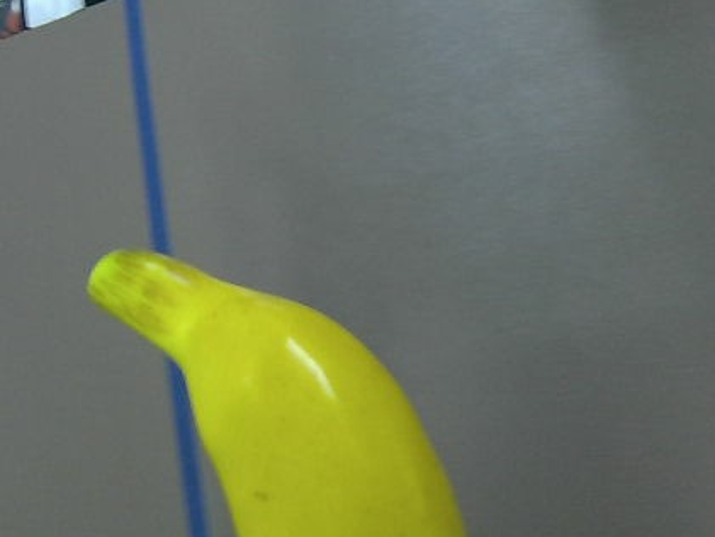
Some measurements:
Point (111,301) vs point (444,298), which is nearer the lens?
a. point (444,298)
b. point (111,301)
b. point (111,301)
Point (678,340) vs point (174,225), which is nearer the lens?
a. point (174,225)
b. point (678,340)
b. point (678,340)
Point (688,422) vs point (316,143), which is nearer the lens?
a. point (316,143)
b. point (688,422)
b. point (688,422)
Please tell me the depth of point (43,517) as seen from the camera.
a. 0.170 meters
b. 0.372 meters
b. 0.372 meters
